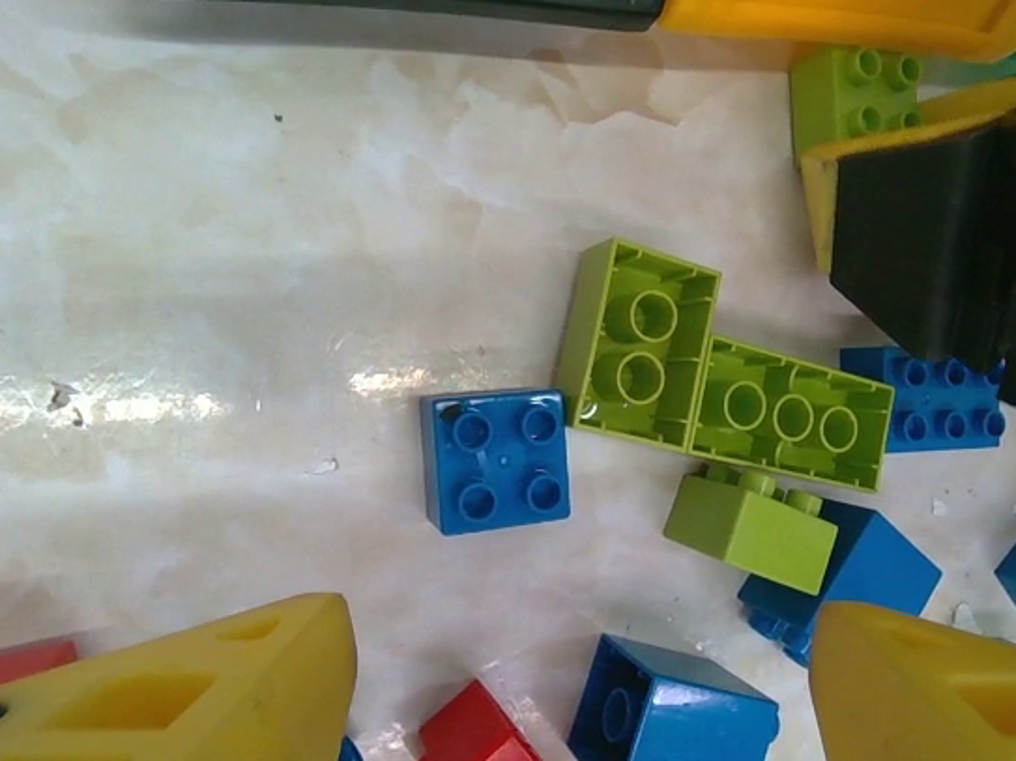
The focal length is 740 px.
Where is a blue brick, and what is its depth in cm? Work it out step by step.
Location: (870, 567)
Edges: (780, 647), (898, 532)
Apparent size = √((898 - 780)² + (647 - 532)²) = 165 px
True size ≈ 4.6 cm
Depth = focal length × true size / apparent size = 740 × 4.6 / 165 = 20.6 cm
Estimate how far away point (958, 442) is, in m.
0.23
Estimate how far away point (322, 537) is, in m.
0.18
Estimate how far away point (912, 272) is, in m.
0.18
